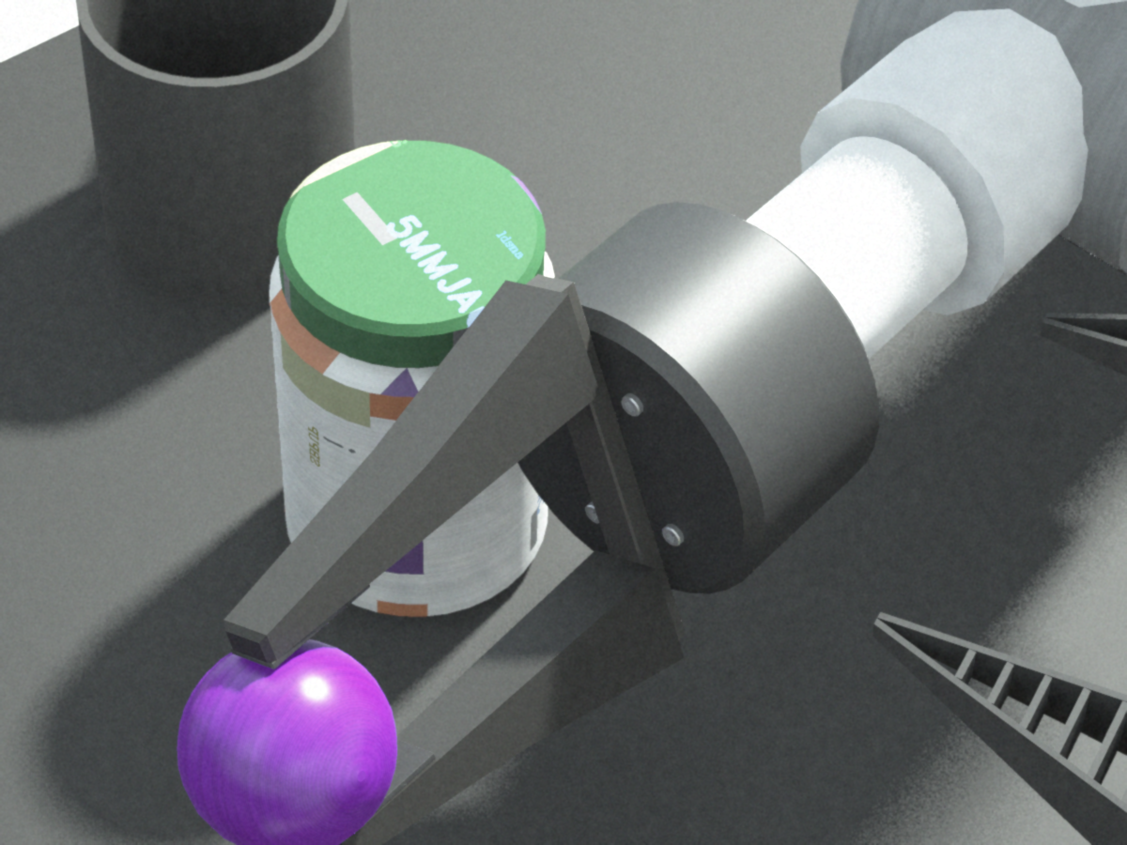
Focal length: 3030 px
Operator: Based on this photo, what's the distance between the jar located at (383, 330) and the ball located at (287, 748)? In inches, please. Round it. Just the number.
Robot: 6
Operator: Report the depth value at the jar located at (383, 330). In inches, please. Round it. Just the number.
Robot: 27
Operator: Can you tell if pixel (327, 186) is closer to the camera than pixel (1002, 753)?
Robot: No.
